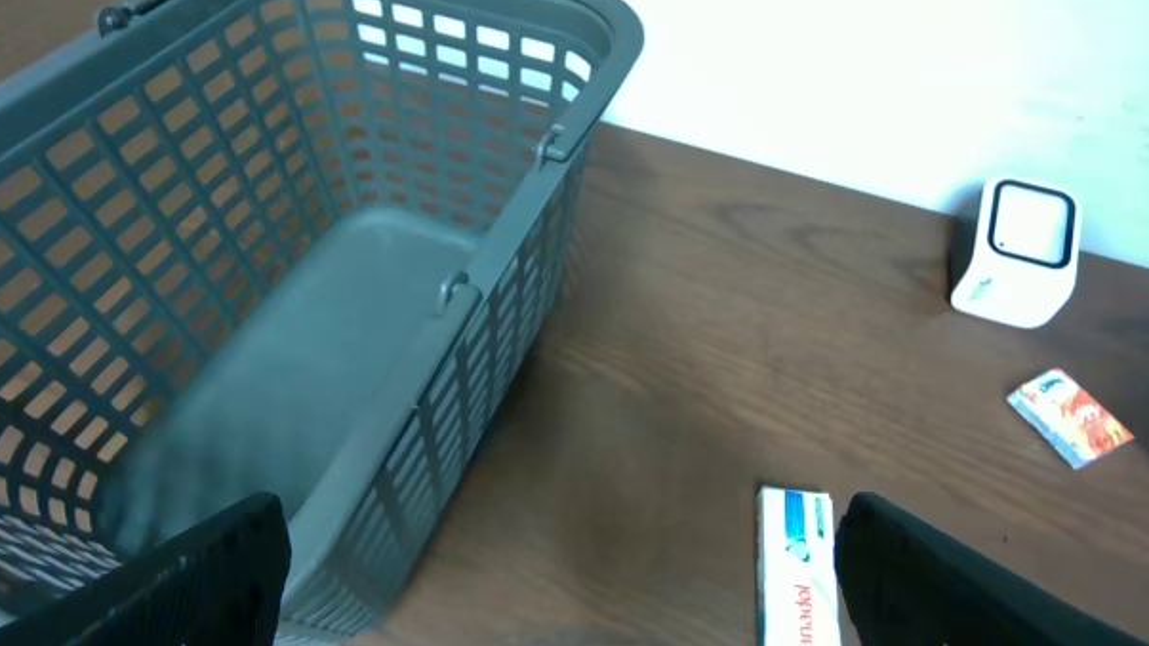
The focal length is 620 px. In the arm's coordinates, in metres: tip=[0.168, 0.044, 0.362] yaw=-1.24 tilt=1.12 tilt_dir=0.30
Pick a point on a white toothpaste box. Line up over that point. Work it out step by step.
White toothpaste box: pixel (797, 584)
Where the gripper would land: below the picture
Offset right in the picture ≈ 0.187 m
Offset up in the picture ≈ 0.079 m
Picture right, in the arm's axes = (cos(yaw), sin(yaw)) = (cos(-1.24), sin(-1.24)) = (0.325, -0.946)
Picture up, in the arm's axes = (-sin(yaw), cos(yaw)) = (0.946, 0.325)
Move = offset right × picture right + offset up × picture up = 0.187 × (0.325, -0.946) + 0.079 × (0.946, 0.325) = (0.136, -0.151) m
New position = tip + move = (0.168, 0.044) + (0.136, -0.151) = (0.304, -0.107) m
Length of the move = √(0.136² + (-0.151)²) = 0.203 m
Lined up before the move (within 0.02 m)? 0.203 ≥ 0.02, so no
